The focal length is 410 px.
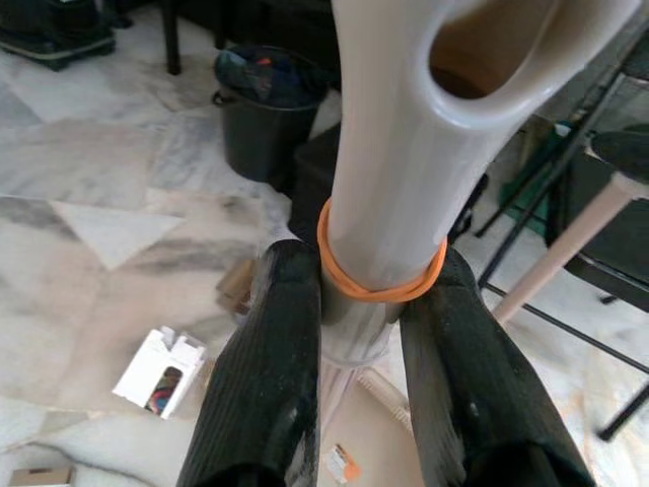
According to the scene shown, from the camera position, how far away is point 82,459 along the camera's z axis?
699 mm

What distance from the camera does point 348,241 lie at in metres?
0.070

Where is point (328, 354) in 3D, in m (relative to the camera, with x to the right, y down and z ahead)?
(0.000, 0.029, 0.108)

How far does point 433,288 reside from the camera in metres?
0.073

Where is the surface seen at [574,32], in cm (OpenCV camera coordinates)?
(3.7, -3.1, 6.2)

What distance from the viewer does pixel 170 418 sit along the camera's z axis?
763 mm

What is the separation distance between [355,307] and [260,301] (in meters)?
0.021

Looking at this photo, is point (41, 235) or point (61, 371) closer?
point (61, 371)

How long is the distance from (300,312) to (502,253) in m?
0.925

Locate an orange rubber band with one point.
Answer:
(381, 295)

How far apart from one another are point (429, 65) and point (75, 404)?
88.3 centimetres

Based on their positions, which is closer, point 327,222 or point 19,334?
point 327,222

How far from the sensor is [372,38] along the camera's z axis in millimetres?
64

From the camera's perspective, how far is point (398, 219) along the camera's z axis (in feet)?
0.210

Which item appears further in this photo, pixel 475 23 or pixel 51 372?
pixel 51 372

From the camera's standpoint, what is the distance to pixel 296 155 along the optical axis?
892 mm

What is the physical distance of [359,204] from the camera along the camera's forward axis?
0.065 m

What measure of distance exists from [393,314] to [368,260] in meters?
0.022
